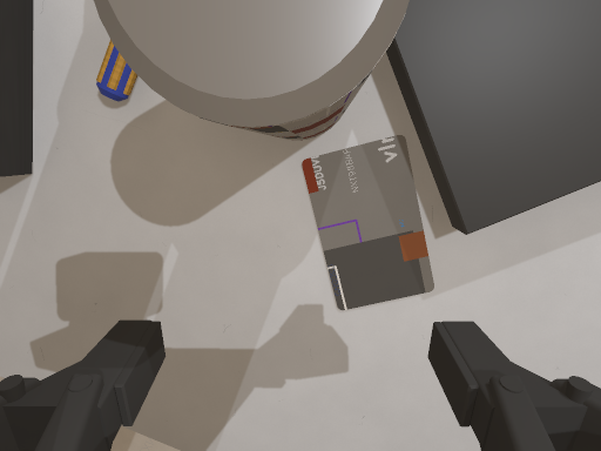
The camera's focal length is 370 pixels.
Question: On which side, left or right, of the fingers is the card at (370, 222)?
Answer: right

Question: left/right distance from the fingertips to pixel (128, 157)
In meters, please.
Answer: left: 0.090 m

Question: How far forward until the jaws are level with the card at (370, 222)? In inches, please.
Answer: 3.7 in

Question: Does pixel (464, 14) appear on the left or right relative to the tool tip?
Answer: right

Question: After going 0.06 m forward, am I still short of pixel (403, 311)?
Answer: yes

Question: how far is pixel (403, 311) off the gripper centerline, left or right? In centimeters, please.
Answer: right: 5.9 cm

